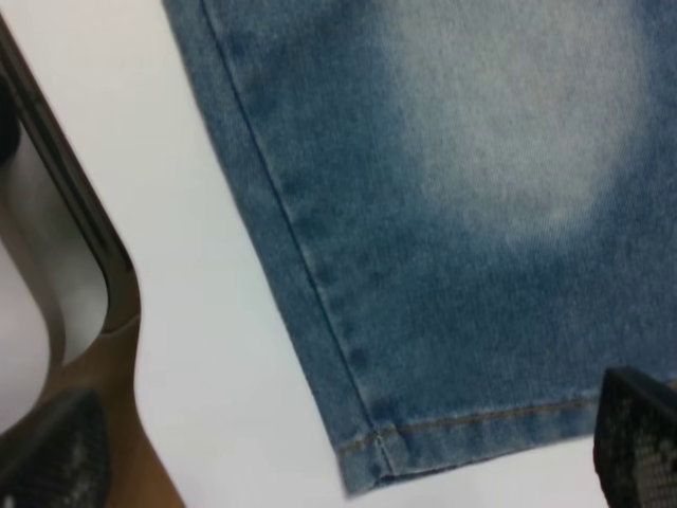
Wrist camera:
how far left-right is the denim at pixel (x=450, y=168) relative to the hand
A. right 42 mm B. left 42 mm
A
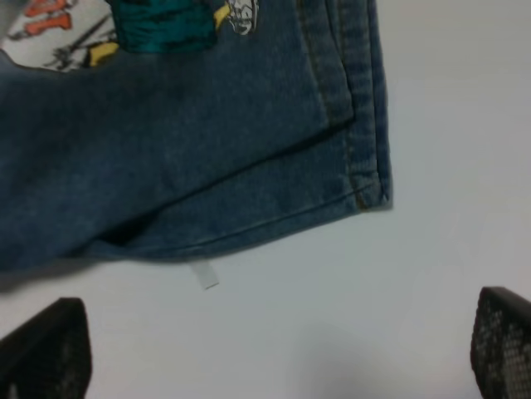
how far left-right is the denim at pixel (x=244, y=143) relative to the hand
left 10 mm
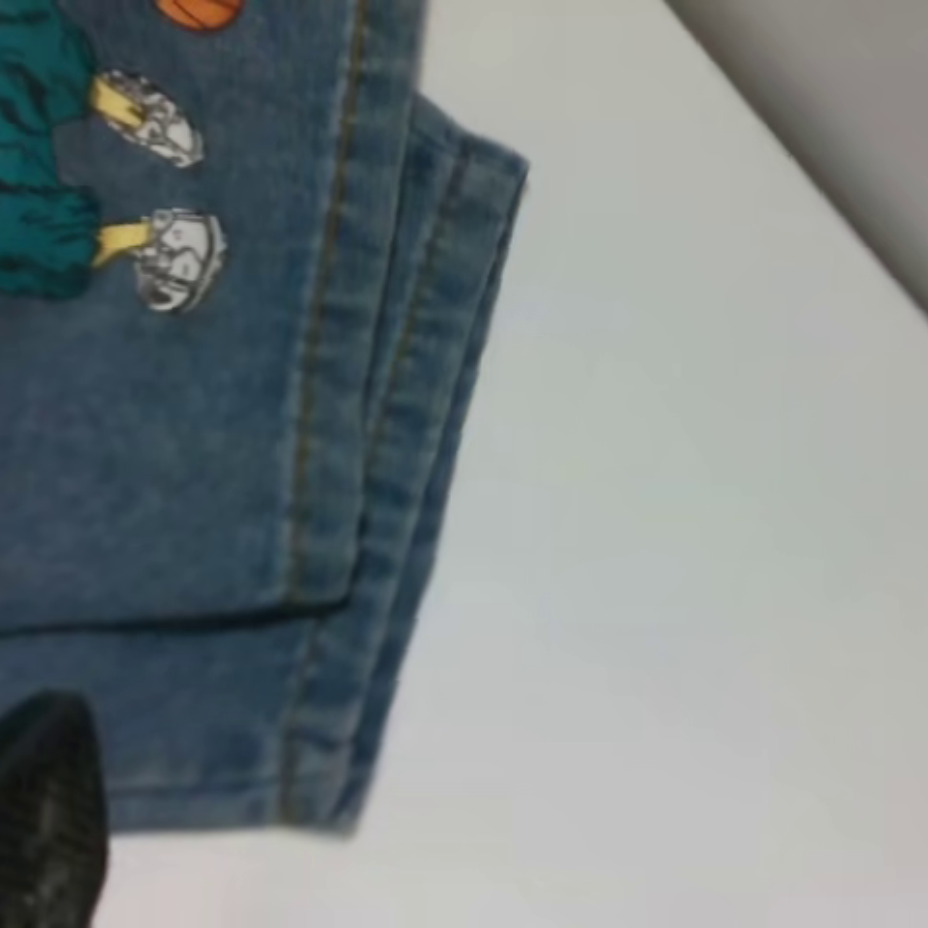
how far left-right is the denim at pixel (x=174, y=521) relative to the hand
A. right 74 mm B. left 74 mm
B
